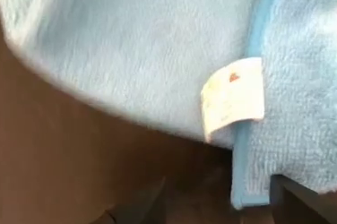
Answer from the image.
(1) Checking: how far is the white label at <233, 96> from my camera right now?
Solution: It's roughly 101 mm from the lens.
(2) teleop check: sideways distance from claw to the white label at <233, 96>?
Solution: Should be 4 mm right.
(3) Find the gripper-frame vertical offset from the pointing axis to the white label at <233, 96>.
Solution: Looks like 34 mm up.
